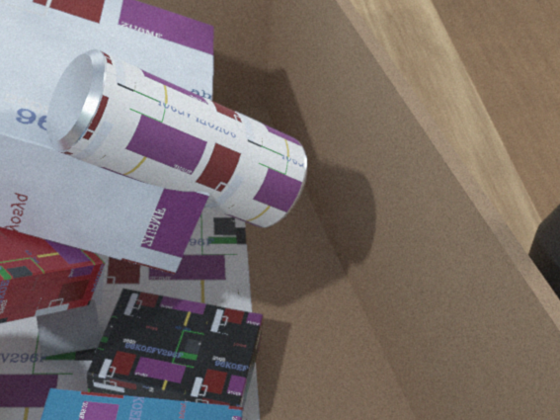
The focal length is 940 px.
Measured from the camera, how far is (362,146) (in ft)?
1.923

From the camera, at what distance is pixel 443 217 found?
488 mm

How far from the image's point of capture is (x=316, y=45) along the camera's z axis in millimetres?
645

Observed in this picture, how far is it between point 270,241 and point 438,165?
0.207m

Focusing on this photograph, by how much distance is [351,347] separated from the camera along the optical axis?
23.65 inches

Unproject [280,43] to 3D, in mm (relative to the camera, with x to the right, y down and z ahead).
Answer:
(1, -128, 726)

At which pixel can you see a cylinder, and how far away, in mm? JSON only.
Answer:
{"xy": [69, 330], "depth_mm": 560}

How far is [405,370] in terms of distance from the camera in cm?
56.8

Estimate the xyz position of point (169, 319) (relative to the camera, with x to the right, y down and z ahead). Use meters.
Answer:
(-0.067, 0.067, 0.569)

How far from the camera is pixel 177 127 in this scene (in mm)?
455

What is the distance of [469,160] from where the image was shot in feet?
2.505

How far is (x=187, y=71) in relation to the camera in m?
0.568

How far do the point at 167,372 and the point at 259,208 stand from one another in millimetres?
117

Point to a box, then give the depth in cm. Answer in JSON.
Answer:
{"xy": [5, 103], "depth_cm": 47.2}
